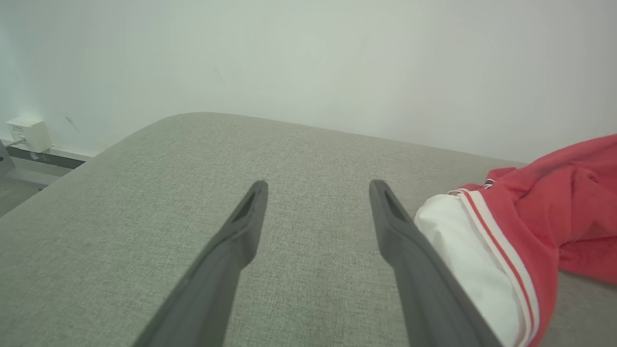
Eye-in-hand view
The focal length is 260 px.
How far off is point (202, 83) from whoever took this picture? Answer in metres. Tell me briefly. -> Seen from the camera, point (202, 83) lies at a depth of 0.601 m.
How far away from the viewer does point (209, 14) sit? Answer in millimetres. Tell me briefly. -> Point (209, 14) lies at roughly 528 mm from the camera.
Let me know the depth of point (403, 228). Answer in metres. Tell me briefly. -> Point (403, 228) has a depth from the camera of 0.079 m.
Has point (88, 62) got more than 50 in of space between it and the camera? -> No.
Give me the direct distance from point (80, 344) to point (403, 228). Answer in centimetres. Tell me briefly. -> Going straight from point (80, 344) to point (403, 228) covers 19.7 cm.
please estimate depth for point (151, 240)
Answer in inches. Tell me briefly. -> Point (151, 240) is at a depth of 8.1 in.
